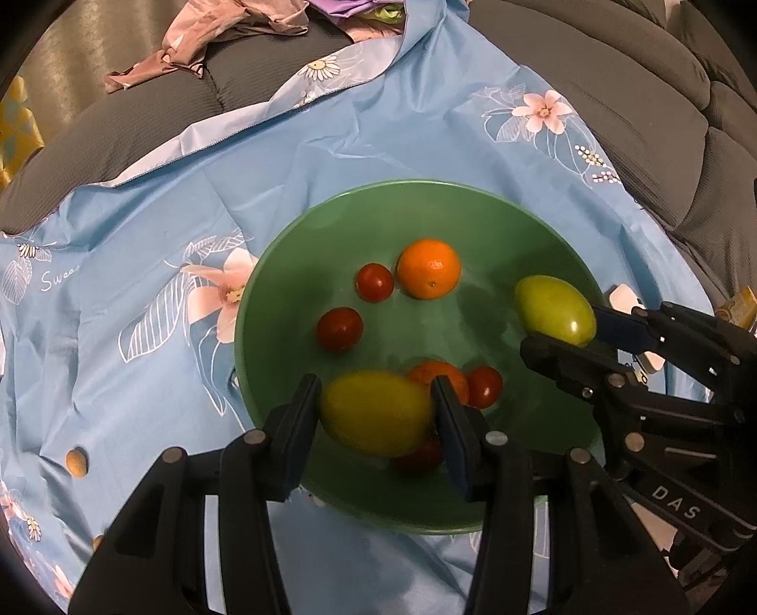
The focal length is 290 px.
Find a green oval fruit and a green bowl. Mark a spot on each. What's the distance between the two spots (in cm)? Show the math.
Green oval fruit: pixel (374, 413), depth ≈ 9.1 cm
Green bowl: pixel (303, 276), depth ≈ 18.1 cm
Offset in the image plane ≈ 7.3 cm
Depth offset = 18.1 - 9.1 = 9.0 cm
Straight-line distance = √(offset in the image plane² + depth offset²) = √(7.3² + 9.0²) = 11.6 cm
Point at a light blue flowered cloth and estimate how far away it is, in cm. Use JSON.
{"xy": [177, 238], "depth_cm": 26.1}
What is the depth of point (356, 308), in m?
0.217
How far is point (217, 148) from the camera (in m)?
0.346
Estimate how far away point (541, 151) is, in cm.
37.9
